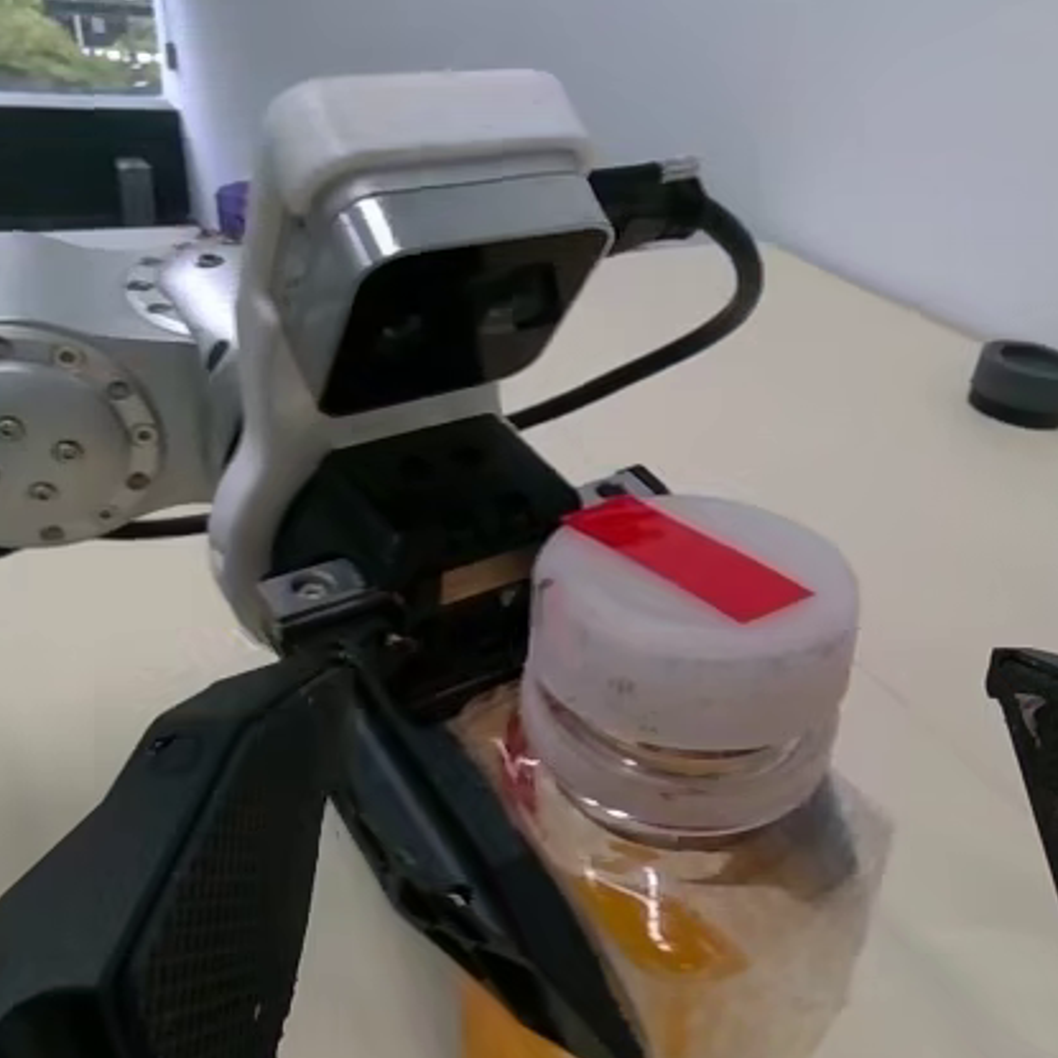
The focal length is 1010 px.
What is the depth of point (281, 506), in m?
0.181
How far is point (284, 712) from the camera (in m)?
0.084
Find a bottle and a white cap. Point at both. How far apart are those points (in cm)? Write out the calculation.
Bottle: pixel (661, 745), depth ≈ 11.7 cm
White cap: pixel (630, 651), depth ≈ 11.3 cm
Difference across the image ≈ 1.2 cm
Depth difference = 11.7 - 11.3 = 0.4 cm
Straight-line distance = sqrt(difference across the image^2 + depth difference^2) = sqrt(1.2^2 + 0.4^2) = 1.3 cm
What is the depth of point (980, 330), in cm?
74.0
